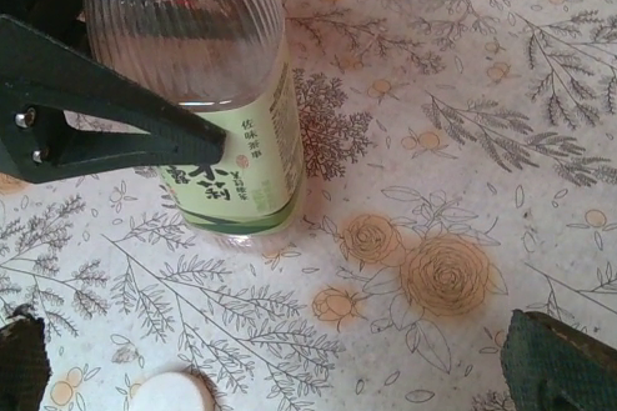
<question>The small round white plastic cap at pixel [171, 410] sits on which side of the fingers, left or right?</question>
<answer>Easy: left.</answer>
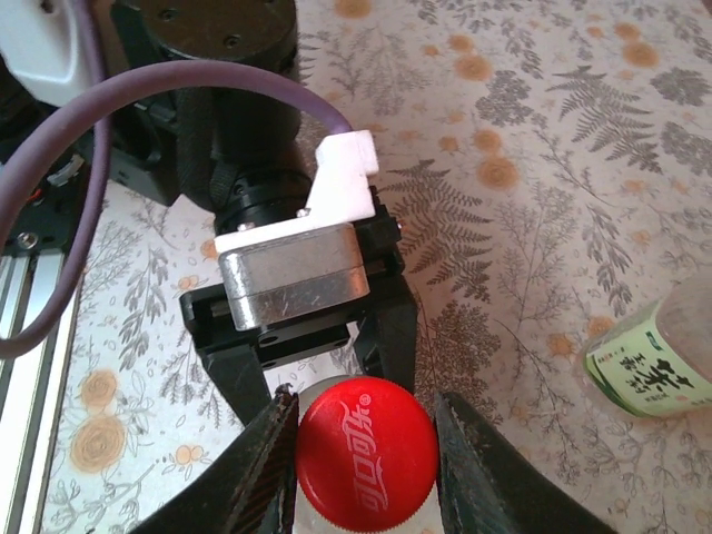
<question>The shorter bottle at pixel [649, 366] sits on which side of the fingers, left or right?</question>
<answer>Easy: right.</answer>
